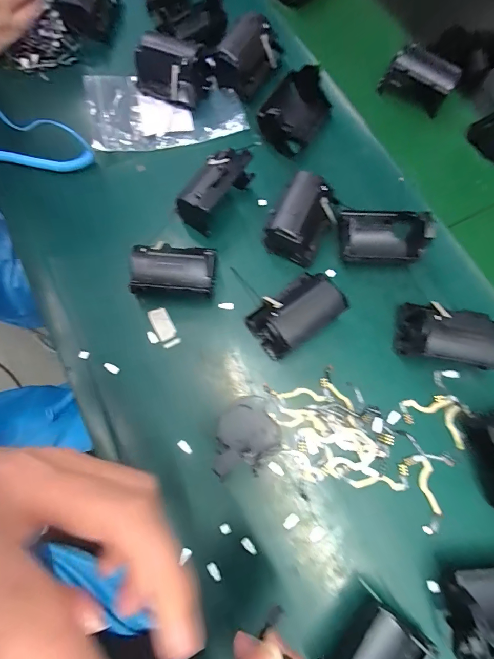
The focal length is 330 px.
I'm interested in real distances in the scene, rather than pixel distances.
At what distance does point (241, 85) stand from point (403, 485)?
40.9 centimetres

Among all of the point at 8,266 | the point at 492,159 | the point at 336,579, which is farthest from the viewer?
the point at 8,266

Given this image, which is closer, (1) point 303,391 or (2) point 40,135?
(1) point 303,391

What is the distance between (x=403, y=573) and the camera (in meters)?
0.242

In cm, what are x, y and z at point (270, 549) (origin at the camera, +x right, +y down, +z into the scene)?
(1.7, 16.2, 24.2)

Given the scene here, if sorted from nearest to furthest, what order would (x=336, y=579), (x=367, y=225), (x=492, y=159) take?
(x=336, y=579) < (x=367, y=225) < (x=492, y=159)

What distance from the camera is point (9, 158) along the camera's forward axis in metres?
0.324

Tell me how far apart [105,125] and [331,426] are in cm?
36.5

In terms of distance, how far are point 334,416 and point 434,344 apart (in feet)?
0.308

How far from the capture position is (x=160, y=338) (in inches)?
11.14

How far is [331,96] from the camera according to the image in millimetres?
326

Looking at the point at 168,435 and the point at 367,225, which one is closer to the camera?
the point at 168,435

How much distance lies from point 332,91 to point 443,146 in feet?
0.447

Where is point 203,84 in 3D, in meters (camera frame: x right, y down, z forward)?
(-0.045, -0.254, 0.341)

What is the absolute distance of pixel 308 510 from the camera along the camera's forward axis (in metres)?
0.249

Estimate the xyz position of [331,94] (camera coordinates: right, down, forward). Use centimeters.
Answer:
(8.3, -23.3, 32.5)

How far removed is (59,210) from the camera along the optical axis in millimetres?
329

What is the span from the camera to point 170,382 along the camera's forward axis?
10.73 inches

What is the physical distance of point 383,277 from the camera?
295mm

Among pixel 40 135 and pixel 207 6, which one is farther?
pixel 207 6

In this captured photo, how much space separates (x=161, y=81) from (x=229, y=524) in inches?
16.46

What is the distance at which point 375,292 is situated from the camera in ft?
0.967

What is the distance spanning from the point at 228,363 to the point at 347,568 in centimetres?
17.6
